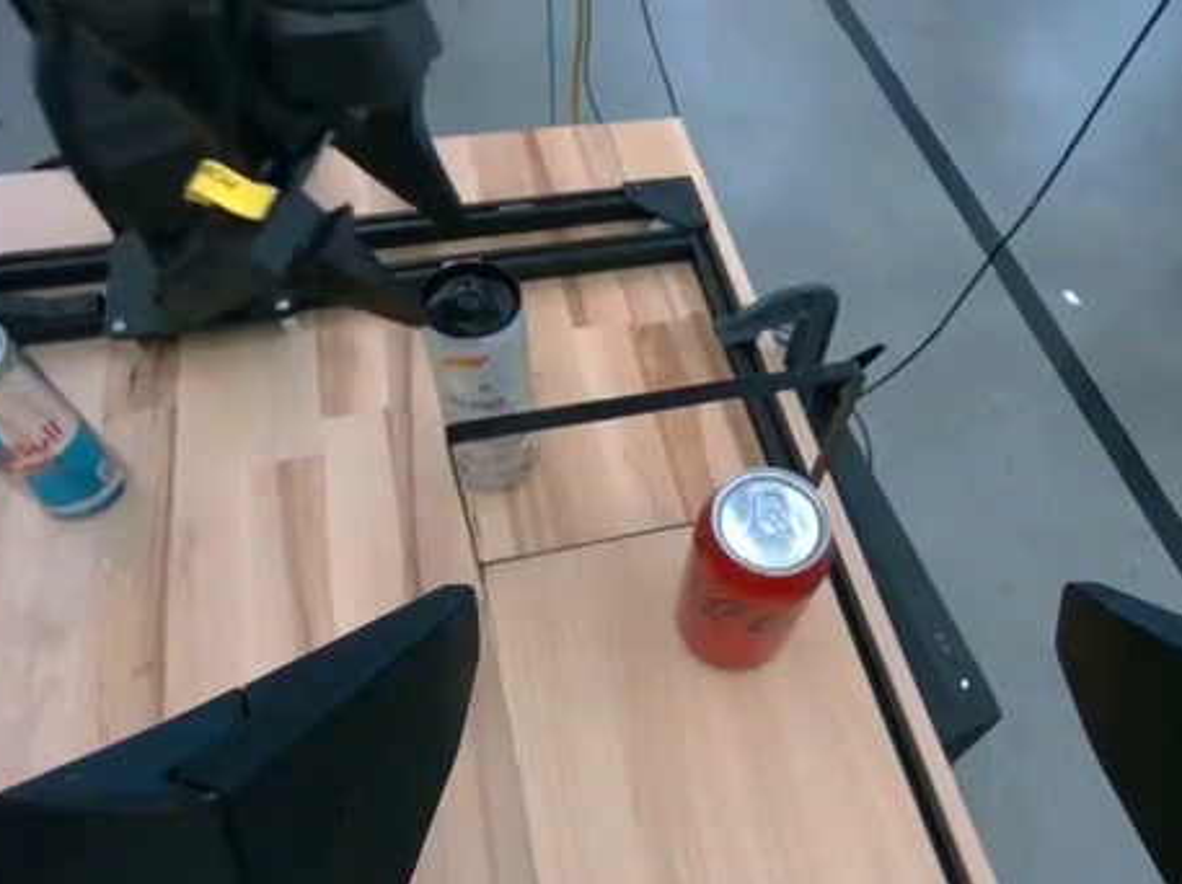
Suppose a detector swapped the horizontal pixel positions of the red can at [761, 554] and the silver beverage can at [474, 295], with x growing rightward. Would the x-value it gives the red can at [761, 554] be too large or too small? -> too small
Facing the camera, which way do I nudge the red can at [761, 554] so it gets nearer the silver beverage can at [474, 295], my left or right? -> right
